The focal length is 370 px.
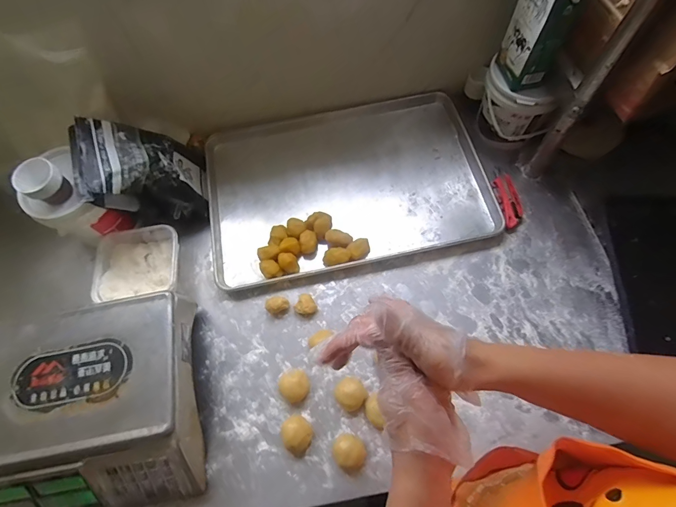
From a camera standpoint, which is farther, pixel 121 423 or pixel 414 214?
pixel 414 214

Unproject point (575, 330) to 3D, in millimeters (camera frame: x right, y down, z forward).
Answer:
(447, 144, 689)

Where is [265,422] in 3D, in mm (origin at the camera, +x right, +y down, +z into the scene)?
(-130, 303, 656)

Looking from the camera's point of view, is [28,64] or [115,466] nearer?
[115,466]

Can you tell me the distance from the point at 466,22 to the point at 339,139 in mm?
371

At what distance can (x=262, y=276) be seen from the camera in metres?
0.752

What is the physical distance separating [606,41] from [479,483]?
2.287 feet

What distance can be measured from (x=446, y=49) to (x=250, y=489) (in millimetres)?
996

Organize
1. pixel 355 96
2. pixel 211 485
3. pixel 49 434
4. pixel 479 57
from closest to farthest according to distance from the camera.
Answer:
pixel 49 434
pixel 211 485
pixel 479 57
pixel 355 96

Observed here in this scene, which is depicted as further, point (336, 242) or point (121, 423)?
point (336, 242)

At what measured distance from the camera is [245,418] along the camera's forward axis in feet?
2.166

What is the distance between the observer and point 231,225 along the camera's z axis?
0.823m

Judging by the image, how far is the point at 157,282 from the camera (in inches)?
29.14

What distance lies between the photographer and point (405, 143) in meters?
0.885

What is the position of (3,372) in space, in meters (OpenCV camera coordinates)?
(-0.538, 0.192, 0.588)

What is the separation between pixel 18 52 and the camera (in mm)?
604

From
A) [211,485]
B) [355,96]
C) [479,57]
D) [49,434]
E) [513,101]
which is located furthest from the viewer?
[355,96]

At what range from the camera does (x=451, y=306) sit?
0.723m

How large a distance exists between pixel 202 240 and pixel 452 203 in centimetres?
56.2

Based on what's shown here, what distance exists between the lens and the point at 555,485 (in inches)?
12.93

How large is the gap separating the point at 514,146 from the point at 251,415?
0.817 m

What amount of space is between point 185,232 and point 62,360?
1.086 feet

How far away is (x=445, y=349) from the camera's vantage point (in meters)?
0.316
